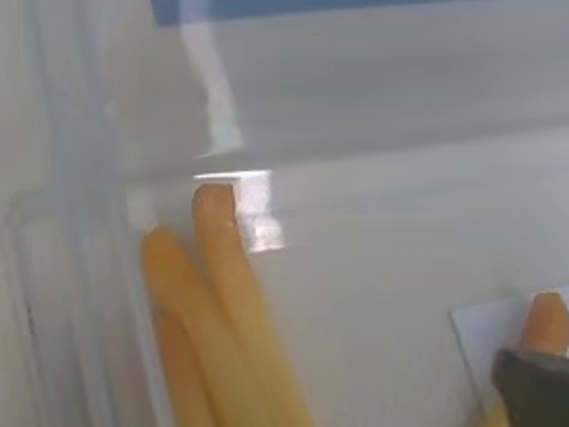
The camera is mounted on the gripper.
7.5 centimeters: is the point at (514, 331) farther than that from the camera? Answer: yep
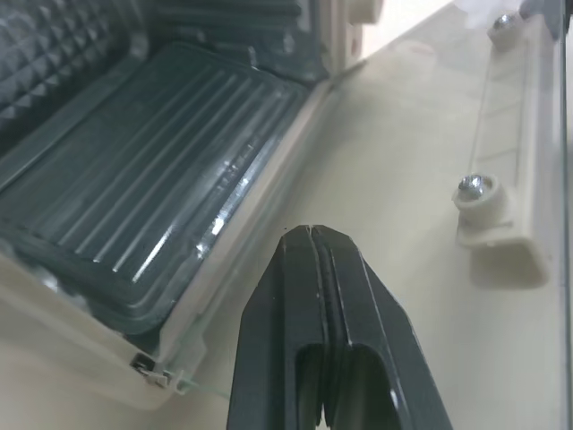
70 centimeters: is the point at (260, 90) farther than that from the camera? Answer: nope
